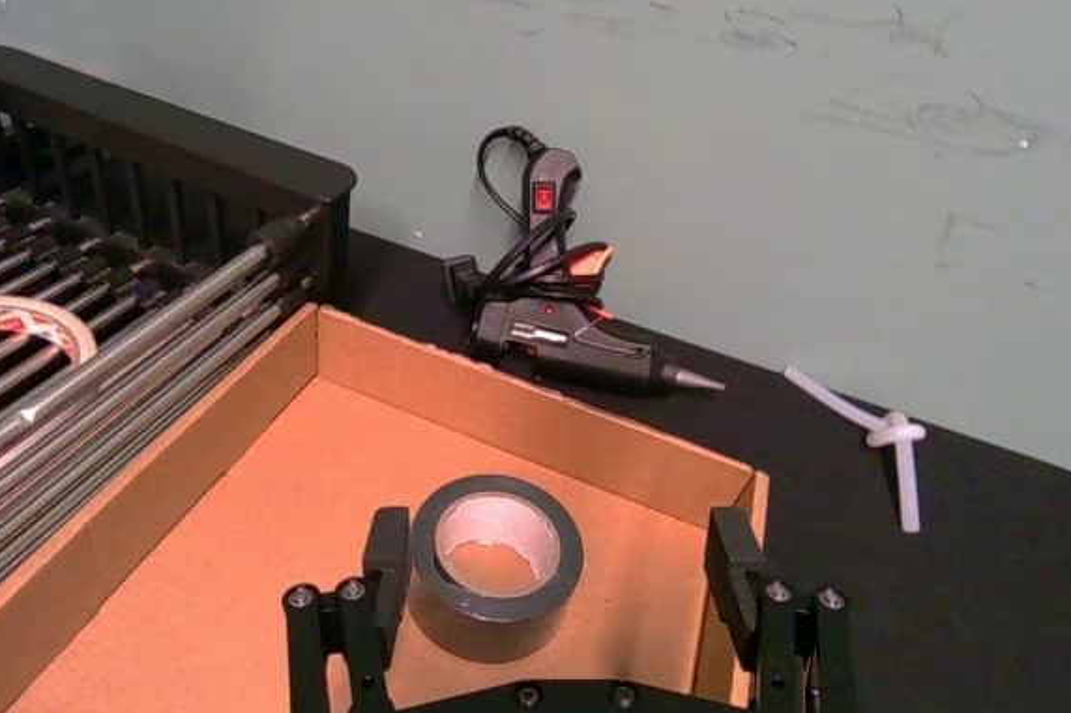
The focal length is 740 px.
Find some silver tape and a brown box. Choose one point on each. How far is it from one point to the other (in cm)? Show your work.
Silver tape: pixel (482, 620), depth ≈ 22.7 cm
Brown box: pixel (137, 633), depth ≈ 23.2 cm
Offset in the image plane ≈ 11.0 cm
Depth offset = 23.2 - 22.7 = 0.5 cm
Straight-line distance = sqrt(offset in the image plane^2 + depth offset^2) = sqrt(11.0^2 + 0.5^2) = 11.0 cm
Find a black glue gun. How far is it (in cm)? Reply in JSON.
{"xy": [536, 302], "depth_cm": 35.1}
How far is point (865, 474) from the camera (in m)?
0.344
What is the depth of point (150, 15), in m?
0.418
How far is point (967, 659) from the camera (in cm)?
27.6
